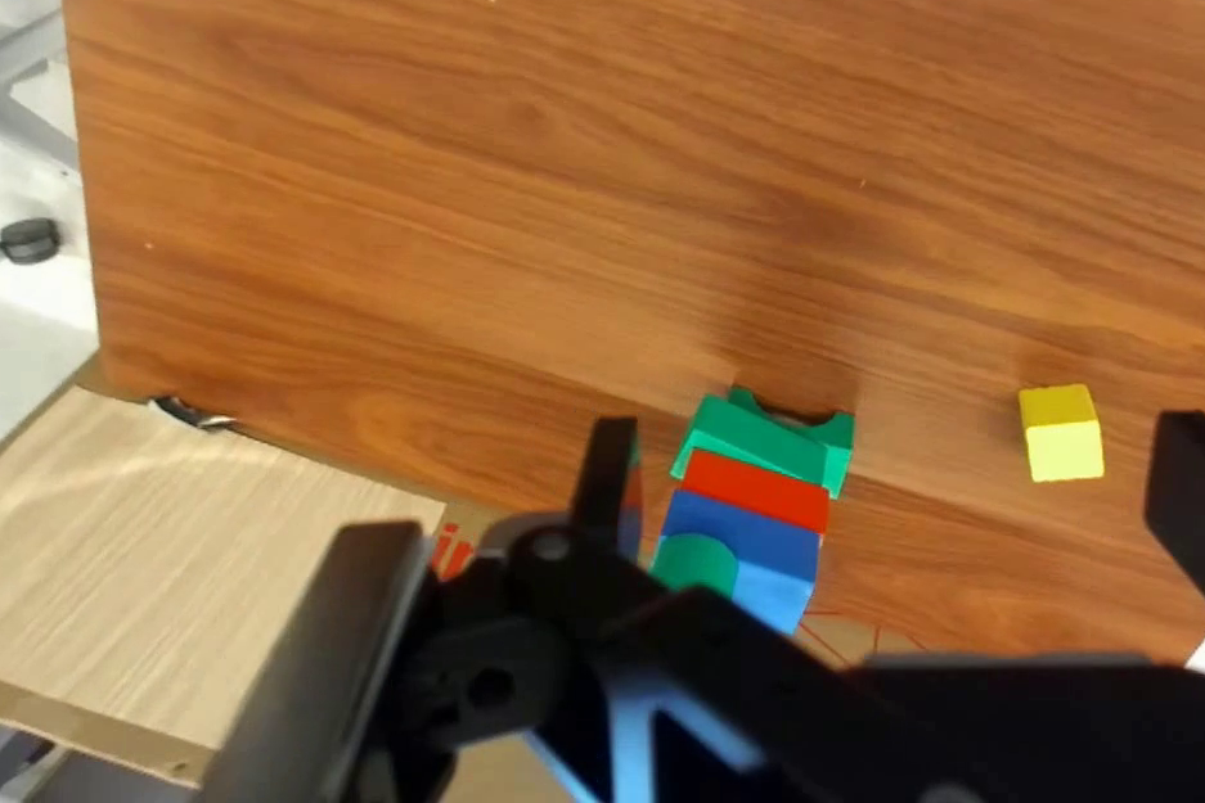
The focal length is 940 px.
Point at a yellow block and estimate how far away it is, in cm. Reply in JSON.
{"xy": [1057, 409], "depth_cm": 40.8}
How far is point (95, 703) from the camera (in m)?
0.411
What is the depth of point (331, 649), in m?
0.092
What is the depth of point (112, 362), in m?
0.502
